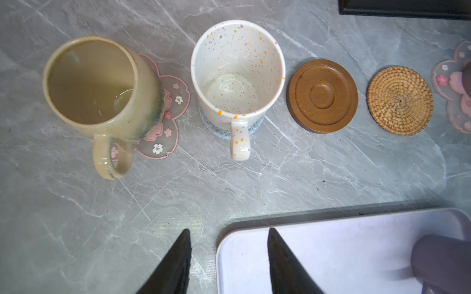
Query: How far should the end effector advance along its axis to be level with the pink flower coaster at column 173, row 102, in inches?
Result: 7.4 inches
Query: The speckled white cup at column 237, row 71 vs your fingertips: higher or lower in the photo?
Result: higher
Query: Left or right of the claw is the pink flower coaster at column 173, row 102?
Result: left
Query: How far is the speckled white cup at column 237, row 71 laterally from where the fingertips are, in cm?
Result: 1.4 centimetres right
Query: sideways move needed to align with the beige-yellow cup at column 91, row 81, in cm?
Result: 15.8 centimetres left
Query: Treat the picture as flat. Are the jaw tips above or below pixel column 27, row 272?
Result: above
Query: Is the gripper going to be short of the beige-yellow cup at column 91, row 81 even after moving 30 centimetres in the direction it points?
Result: no
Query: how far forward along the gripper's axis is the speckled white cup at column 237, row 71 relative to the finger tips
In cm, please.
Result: 19.3 centimetres
